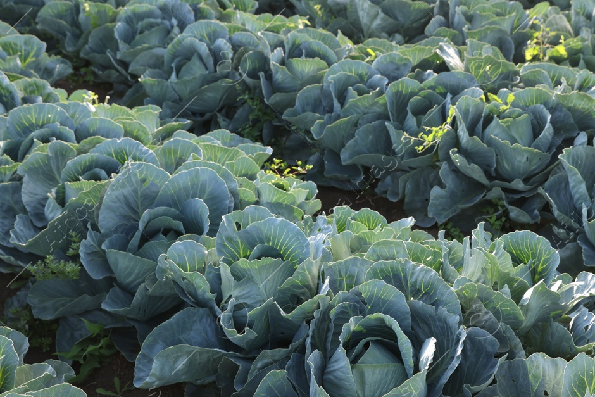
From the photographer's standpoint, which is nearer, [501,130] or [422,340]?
[422,340]

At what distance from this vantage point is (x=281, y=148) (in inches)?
203

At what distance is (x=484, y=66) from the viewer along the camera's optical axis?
4548 mm

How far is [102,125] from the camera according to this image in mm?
3852

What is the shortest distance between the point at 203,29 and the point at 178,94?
515 millimetres

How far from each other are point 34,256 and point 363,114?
2.09m

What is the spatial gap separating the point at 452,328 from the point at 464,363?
208 millimetres

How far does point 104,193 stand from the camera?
10.7 ft

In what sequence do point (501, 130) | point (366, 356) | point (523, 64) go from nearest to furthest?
point (366, 356), point (501, 130), point (523, 64)

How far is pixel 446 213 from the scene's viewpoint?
4094 millimetres

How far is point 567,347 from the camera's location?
2739 millimetres

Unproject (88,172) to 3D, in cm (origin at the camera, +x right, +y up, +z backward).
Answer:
(-101, 13, -347)

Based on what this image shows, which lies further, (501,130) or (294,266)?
(501,130)

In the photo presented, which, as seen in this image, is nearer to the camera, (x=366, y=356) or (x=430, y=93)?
(x=366, y=356)

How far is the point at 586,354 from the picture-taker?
2663 millimetres

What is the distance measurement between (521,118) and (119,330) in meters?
2.48

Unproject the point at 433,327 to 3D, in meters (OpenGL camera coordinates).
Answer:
(0.52, -0.49, -2.63)

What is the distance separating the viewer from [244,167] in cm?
365

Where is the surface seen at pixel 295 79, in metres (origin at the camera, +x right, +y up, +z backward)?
(-0.01, 0.83, -4.82)

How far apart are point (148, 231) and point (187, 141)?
59 centimetres

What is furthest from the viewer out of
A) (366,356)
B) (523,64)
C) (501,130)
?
(523,64)

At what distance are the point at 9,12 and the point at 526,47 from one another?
4.86 metres

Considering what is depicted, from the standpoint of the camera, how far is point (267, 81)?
16.2ft
